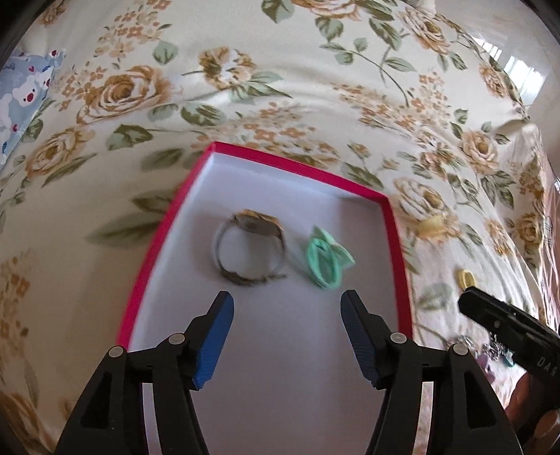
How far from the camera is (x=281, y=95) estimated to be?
34.6 cm

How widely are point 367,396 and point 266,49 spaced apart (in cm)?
48.6

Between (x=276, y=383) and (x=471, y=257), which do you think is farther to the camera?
(x=471, y=257)

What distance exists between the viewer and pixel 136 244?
16.1 centimetres

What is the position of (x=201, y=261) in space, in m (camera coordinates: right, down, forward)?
(-0.063, 0.027, 0.171)

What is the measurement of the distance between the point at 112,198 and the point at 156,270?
10.9cm

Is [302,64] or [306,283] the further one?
[302,64]

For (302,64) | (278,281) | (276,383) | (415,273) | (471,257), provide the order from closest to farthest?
(276,383) < (278,281) < (415,273) < (471,257) < (302,64)

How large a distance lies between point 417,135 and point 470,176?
20.2 centimetres

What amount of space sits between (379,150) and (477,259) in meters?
0.254

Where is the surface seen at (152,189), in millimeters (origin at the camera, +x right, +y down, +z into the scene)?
(-129, -39, 198)

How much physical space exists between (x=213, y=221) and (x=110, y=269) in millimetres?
103

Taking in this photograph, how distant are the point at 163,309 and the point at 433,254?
1.000 ft

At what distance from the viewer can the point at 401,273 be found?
0.188 metres

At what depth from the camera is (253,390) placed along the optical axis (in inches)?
4.94

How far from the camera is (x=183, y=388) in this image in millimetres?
49

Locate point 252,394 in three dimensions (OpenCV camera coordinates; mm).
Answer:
(-20, 116, 123)

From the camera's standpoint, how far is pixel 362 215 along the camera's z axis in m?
0.246

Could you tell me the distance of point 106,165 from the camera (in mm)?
209

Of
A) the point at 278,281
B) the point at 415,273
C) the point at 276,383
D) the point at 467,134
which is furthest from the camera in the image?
the point at 467,134

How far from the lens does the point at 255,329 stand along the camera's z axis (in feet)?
0.500

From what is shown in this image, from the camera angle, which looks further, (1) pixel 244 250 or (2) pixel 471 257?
(2) pixel 471 257

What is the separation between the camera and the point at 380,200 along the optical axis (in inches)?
9.90
